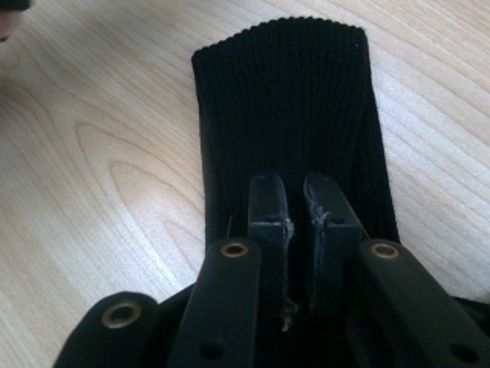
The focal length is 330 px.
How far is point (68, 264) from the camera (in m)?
0.142
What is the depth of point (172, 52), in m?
0.159
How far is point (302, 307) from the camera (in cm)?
9.2
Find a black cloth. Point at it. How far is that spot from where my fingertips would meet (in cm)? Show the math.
Where the fingertips would meet: pixel (283, 203), depth ≈ 11.2 cm
Black cloth: pixel (287, 106), depth ≈ 12.1 cm
Forward = object depth − fingertip depth = 12.1 − 11.2 = 0.9 cm
Right of the fingertips ≈ 0.2 cm
Down from the fingertips ≈ -3.5 cm
Total distance = √(forward² + right² + down²) = √(0.9² + 0.2² + (-3.5)²) = 3.6 cm
